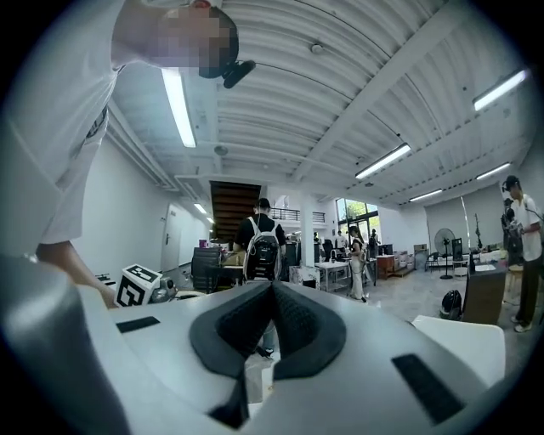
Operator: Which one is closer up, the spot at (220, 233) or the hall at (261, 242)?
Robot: hall at (261, 242)
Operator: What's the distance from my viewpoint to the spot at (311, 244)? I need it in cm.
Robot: 276.3
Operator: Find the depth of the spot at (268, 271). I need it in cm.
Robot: 113.2
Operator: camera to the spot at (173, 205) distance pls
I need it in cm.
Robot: 342.9
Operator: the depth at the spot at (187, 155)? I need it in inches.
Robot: 76.8
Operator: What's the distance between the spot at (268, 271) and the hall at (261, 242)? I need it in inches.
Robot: 11.0
